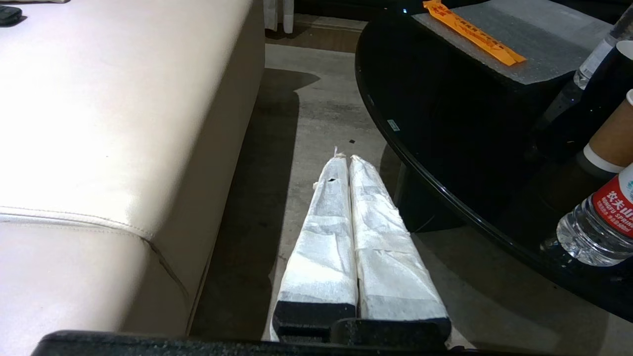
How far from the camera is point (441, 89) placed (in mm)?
563

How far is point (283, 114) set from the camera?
3.798 ft

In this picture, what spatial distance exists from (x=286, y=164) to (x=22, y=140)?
0.661m

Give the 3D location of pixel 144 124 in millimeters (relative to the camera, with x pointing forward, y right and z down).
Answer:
(442, -238, -80)

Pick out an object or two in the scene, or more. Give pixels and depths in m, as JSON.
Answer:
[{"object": "floor", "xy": [316, 113], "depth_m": 1.179}, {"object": "beige sofa", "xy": [124, 123], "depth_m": 0.439}]

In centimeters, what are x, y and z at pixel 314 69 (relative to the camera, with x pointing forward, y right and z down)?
(136.3, -0.9, -48.2)

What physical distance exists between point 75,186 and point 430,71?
0.583m

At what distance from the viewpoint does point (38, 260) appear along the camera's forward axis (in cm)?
31.6

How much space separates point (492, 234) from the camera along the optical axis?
0.373m

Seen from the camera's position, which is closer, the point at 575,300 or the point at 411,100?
the point at 411,100

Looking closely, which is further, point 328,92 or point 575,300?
point 328,92

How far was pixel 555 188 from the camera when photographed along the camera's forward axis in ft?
1.419

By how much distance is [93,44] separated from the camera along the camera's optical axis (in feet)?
1.783

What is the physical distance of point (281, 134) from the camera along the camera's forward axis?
109.3cm

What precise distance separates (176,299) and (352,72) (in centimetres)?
117.4

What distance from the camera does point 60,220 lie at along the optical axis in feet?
1.139

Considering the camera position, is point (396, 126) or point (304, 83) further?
point (304, 83)

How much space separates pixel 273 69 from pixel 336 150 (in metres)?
0.515
